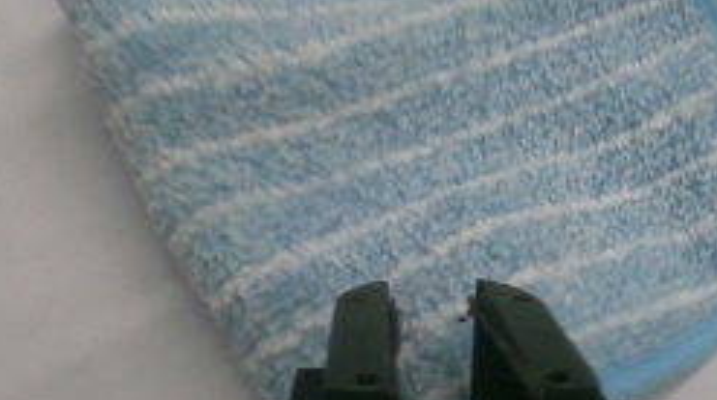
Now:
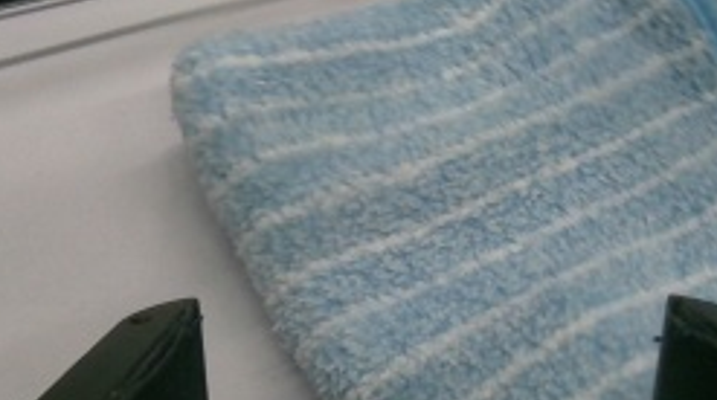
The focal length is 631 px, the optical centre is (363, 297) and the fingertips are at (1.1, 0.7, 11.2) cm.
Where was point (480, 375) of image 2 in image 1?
[364, 280]
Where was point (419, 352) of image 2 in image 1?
[304, 249]
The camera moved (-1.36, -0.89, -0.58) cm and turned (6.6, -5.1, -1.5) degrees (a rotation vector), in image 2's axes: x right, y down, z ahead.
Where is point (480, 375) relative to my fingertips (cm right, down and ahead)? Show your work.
Match in image 1: (364, 280)
Lens distortion: small
With the camera's turn undone = (364, 280) rotated by (-6.6, 5.1, 1.5) degrees = (420, 354)
Parallax in x = 420 − 480 = -60 px
Pixels from centre = 420 − 363 = 57 px
Depth = (focal length × move right − pixels from centre × move ahead) / parallax = (631 × (-1.36) − 57 × (-0.58)) / (-60) = (-858.16 − (-33.06)) / (-60) = -825.1 / (-60) = 13.8 cm
Right of the camera = (x − centre x) × depth / focal length = (480 − 363) × 13.8 / 631 = 2.6 cm
Down from the camera = (y − centre y) × depth / focal length = (375 − 297) × 13.8 / 631 = 1.7 cm
From the fingertips = (right, down, depth) − fingertips = (2.6, 1.7, 13.8) − (1.1, 0.7, 11.2) = (1.5, 1.0, 2.6) cm
Between the fingers? no
